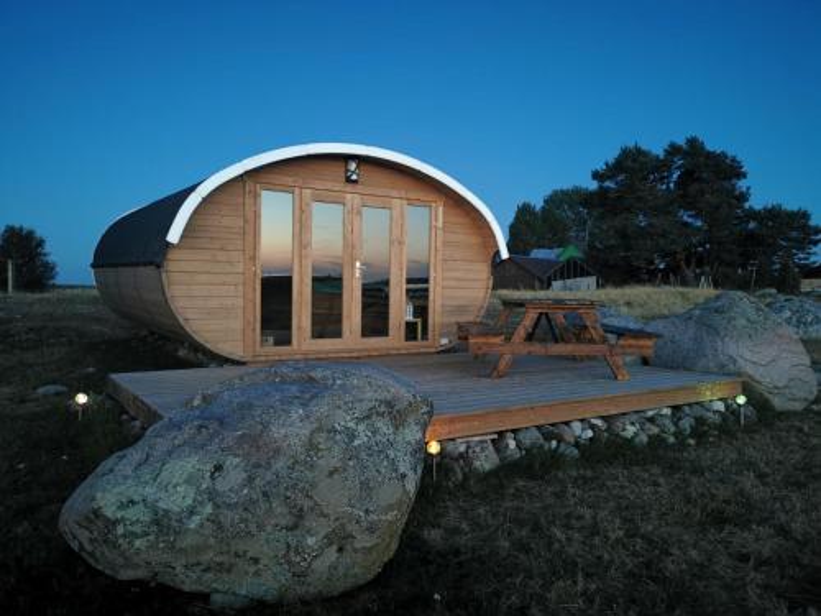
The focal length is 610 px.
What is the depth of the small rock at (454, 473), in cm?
466.0
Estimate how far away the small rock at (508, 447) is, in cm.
512.9
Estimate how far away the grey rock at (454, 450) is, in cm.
489.8
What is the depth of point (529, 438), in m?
5.258
